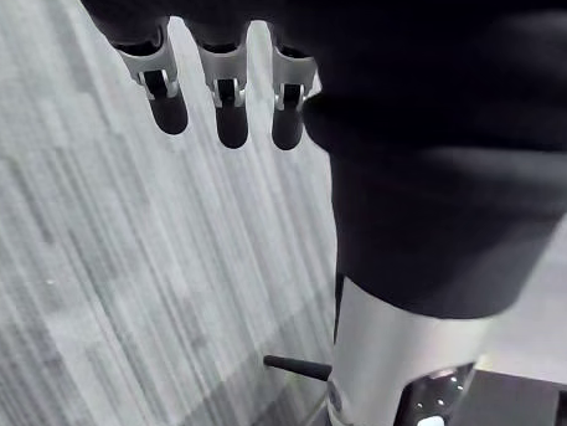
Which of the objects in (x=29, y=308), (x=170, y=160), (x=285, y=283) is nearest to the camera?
(x=29, y=308)

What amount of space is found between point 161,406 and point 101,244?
0.328 m

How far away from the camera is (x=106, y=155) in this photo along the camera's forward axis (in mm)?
659

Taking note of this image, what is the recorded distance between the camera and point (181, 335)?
0.765m

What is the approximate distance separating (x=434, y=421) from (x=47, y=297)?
25.31 inches

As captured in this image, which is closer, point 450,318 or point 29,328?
point 450,318

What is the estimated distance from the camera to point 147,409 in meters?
0.712

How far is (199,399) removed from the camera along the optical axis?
0.790 metres

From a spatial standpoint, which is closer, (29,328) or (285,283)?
(29,328)

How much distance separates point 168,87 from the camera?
0.150 m

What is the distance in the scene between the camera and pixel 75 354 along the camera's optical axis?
0.620 metres

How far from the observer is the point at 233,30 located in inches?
3.36

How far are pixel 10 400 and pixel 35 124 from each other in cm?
39.9

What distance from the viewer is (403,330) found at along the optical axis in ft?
0.219

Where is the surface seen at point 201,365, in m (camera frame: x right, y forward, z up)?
(-0.166, 0.795, -0.309)

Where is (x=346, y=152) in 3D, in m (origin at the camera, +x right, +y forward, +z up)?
(0.010, 0.060, 0.010)

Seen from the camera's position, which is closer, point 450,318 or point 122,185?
point 450,318

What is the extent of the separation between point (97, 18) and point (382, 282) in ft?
0.279

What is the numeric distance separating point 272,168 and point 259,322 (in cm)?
37.4

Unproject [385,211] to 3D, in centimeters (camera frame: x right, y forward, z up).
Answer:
(1.6, 5.9, 0.0)

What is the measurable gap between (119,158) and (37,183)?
0.437 ft

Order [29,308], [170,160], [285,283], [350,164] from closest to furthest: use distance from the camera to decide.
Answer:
1. [350,164]
2. [29,308]
3. [170,160]
4. [285,283]

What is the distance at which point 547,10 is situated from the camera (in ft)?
0.137
